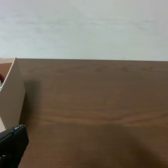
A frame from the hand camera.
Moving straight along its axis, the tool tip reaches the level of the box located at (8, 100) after 0.163 metres.
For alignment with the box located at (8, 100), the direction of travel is left.
